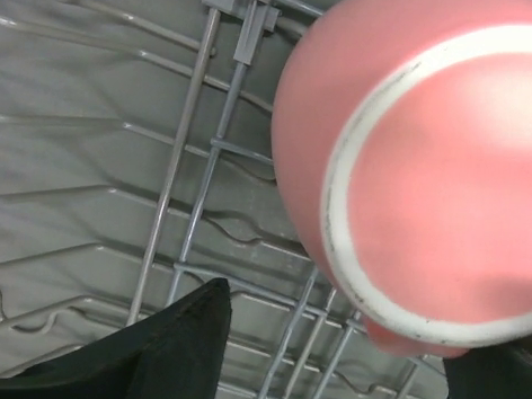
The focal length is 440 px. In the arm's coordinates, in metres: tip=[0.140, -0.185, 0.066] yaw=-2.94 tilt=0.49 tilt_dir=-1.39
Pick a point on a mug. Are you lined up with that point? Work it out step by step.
Mug: pixel (469, 141)
Going straight down, the gripper lands at: (330, 233)
Offset right in the image ~ 0.022 m
Offset up in the image ~ 0.061 m
Image right, in the arm's axes = (cos(yaw), sin(yaw)) = (cos(-2.94), sin(-2.94)) = (-0.980, -0.200)
Image up, in the arm's axes = (-sin(yaw), cos(yaw)) = (0.200, -0.980)
Move = offset right * image right + offset up * image up = 0.022 * (-0.980, -0.200) + 0.061 * (0.200, -0.980) = (-0.009, -0.064) m
New position = tip + move = (0.140, -0.185) + (-0.009, -0.064) = (0.131, -0.249) m
Length of the move = sqrt((-0.009)**2 + (-0.064)**2) = 0.065 m
Lined up (within 0.02 m)? 0.065 >= 0.02, so no
